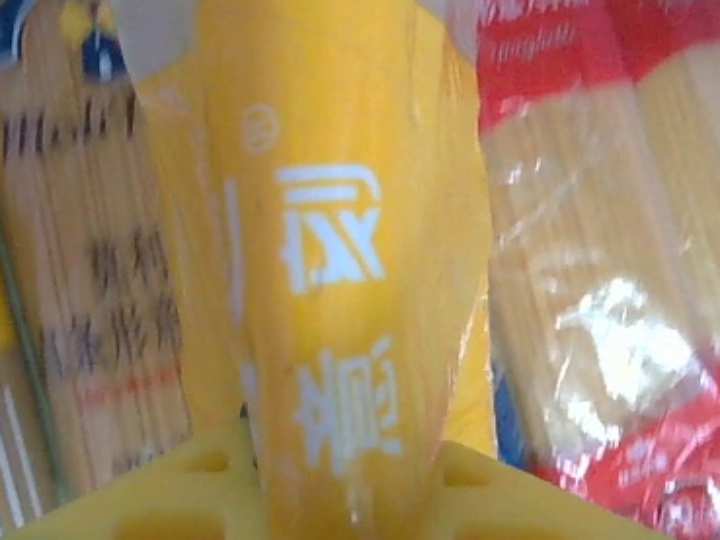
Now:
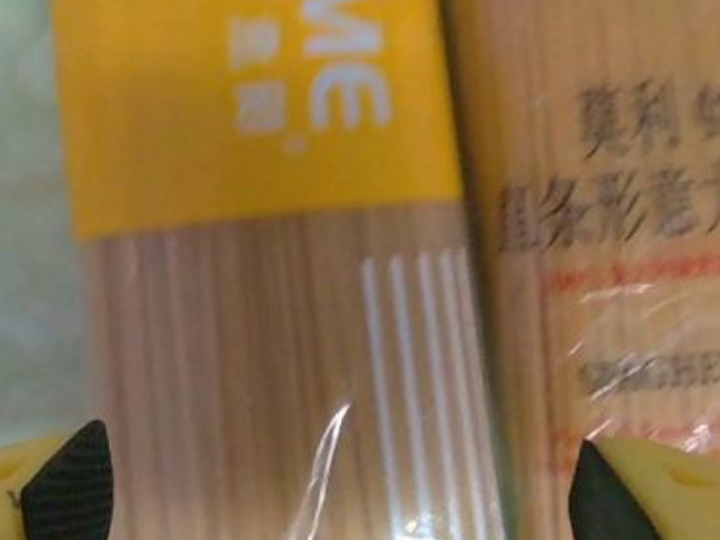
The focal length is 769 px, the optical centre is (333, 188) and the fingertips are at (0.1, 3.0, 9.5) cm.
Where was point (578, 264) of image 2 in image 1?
[101, 381]
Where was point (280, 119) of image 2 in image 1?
out of view
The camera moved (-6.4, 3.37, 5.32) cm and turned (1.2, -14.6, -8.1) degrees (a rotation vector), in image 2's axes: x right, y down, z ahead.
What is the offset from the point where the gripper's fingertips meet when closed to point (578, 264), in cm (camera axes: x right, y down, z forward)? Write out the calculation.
Same point in image 1: (101, 381)
Lens distortion: small
Without the rotation = (101, 381) rotated by (-1.2, 14.6, 8.1) degrees = (278, 369)
Disparity in x = 278 - 578 = -300 px
Pixels from centre = 278 - 333 = -55 px
Depth = (focal length * move right - pixels from centre * move ahead) / disparity = (769 * (-6.4) - (-55) * 5.32) / (-300) = (-4921.6 - (-292.6)) / (-300) = -4629 / (-300) = 15.4 cm
Right of the camera = (x - centre x) * depth / focal length = (578 - 333) * 15.4 / 769 = 4.9 cm
Down from the camera = (y - centre y) * depth / focal length = (264 - 188) * 15.4 / 769 = 1.5 cm
From the fingertips = (right, down, depth) - fingertips = (4.9, 1.5, 15.4) - (0.1, 3.0, 9.5) = (4.8, -1.5, 5.9) cm
If I closed now, would that point be between the fingertips? no
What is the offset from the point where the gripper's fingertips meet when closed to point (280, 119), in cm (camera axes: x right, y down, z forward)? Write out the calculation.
Same point in image 1: out of view, so can't triangulate
Estimated depth ≈ 14.6 cm
Right of the camera = (x - centre x) * depth / focal length = (280 - 333) * 14.6 / 769 = -1.0 cm
Down from the camera = (y - centre y) * depth / focal length = (119 - 188) * 14.6 / 769 = -1.3 cm
From the fingertips = (right, down, depth) - fingertips = (-1.0, -1.3, 14.6) - (0.1, 3.0, 9.5) = (-1.1, -4.3, 5.1) cm
If I closed now, would that point be between the fingertips? no
